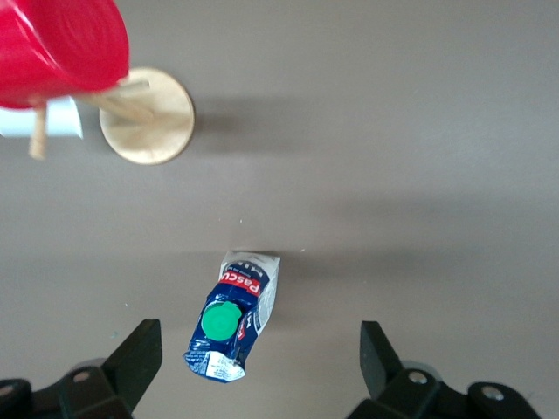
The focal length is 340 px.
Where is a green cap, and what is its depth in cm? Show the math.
Location: (220, 319)
Opposite edges: (214, 340), (225, 302)
Apparent span = sqrt((225 - 214)^2 + (340 - 302)^2) = 40 px
True span ≈ 3.4 cm
Distance = focal length * true span / apparent span = 340 * 3.4 / 40 = 28.9 cm
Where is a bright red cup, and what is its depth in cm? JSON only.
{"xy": [63, 47], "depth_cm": 16.9}
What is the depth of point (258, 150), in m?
0.465
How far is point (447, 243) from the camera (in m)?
0.479
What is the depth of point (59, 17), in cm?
16.6
